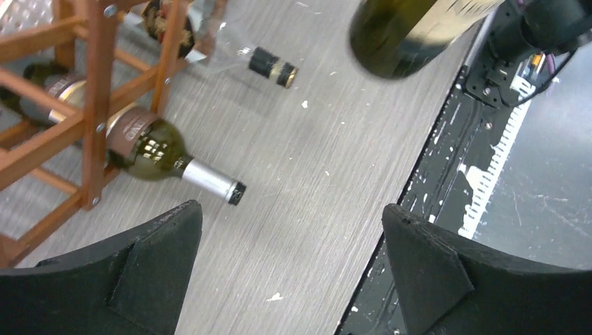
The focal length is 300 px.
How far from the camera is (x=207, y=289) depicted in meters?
0.413

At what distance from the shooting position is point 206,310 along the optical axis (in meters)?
0.412

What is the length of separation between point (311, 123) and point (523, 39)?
32.6 cm

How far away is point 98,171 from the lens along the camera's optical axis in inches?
11.79

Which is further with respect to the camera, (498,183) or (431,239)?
(498,183)

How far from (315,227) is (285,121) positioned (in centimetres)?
15.9

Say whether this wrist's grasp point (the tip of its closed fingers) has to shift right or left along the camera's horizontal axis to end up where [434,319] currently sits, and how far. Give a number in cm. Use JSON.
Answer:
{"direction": "right", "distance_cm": 4.5}

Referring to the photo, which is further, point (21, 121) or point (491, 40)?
point (491, 40)

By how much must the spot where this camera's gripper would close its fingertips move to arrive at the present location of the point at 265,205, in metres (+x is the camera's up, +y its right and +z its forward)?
(-0.033, -0.040, 0.280)

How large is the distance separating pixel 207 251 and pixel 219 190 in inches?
4.96

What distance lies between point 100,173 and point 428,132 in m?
0.440

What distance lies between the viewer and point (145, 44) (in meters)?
0.417

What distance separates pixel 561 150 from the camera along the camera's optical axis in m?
0.494

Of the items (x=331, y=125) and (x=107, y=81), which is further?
(x=331, y=125)

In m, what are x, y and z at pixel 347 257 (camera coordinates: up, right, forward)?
(-0.128, 0.075, 0.440)

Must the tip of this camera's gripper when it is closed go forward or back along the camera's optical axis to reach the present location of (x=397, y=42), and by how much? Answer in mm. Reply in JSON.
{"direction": "forward", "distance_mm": 46}

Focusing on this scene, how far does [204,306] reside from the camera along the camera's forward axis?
1.349 ft

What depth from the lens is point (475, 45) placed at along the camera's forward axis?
485mm

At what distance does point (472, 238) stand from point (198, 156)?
1.415ft

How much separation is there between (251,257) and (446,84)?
40.0 cm

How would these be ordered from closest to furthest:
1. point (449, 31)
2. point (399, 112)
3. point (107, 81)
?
point (449, 31), point (107, 81), point (399, 112)

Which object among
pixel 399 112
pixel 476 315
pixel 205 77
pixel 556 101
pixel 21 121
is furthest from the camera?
pixel 556 101

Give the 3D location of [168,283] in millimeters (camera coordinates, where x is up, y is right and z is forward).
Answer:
(-42, -47, 111)

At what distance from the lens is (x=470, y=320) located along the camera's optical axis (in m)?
0.072

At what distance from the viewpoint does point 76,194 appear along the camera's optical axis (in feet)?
1.024

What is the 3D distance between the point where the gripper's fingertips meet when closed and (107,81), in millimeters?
195

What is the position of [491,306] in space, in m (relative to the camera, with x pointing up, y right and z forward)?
(-0.030, 0.042, 0.064)
